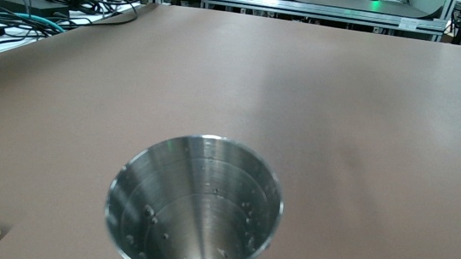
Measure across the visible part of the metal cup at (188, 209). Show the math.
Real span ≈ 5.3 cm
Edges: (110, 231), (279, 185)
Span in pixels = √((279 - 110)² + (231 - 185)²) = 175 px
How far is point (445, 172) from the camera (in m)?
0.36
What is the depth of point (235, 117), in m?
0.43
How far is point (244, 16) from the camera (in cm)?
111.1
